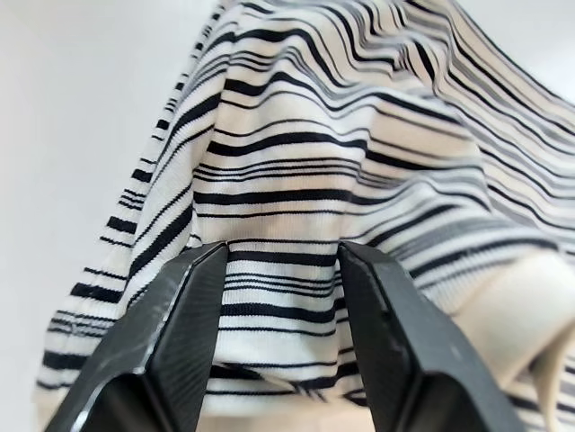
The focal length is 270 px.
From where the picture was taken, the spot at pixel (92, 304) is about 9.4 centimetres away.
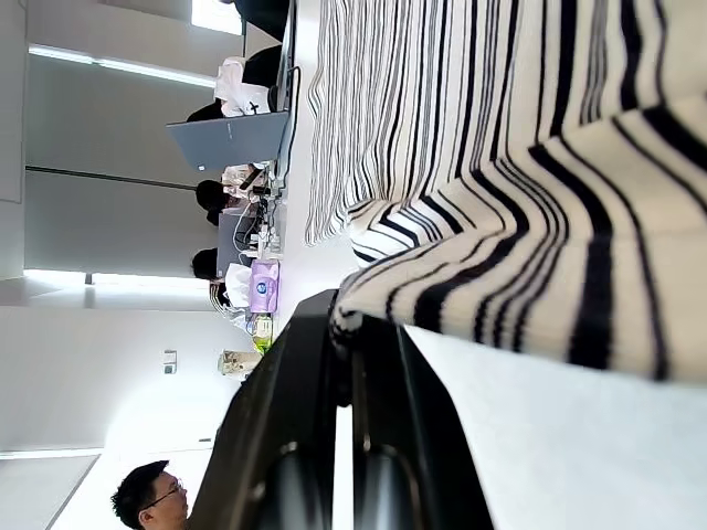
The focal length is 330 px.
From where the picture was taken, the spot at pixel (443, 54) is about 15.0 centimetres away.
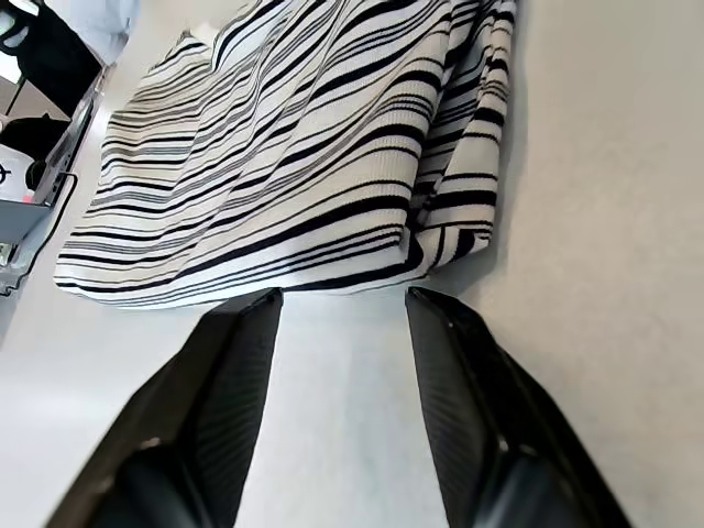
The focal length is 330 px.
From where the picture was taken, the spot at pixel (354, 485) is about 10.9 centimetres away.
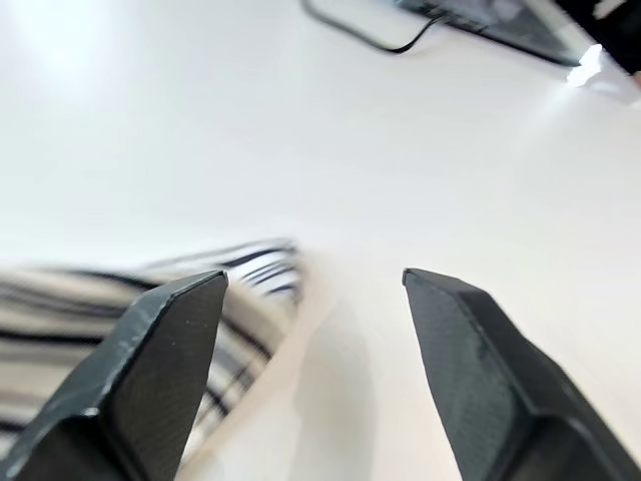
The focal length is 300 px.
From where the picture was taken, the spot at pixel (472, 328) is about 6.2 centimetres away.
